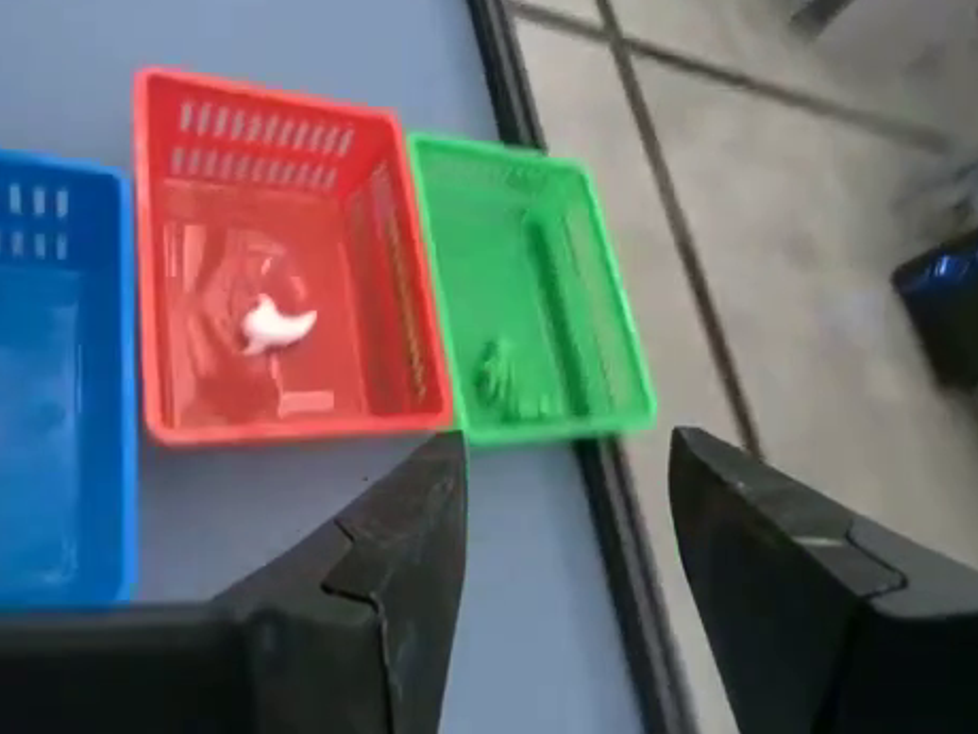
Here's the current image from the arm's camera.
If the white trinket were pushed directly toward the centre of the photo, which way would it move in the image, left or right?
right
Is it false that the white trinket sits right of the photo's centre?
yes
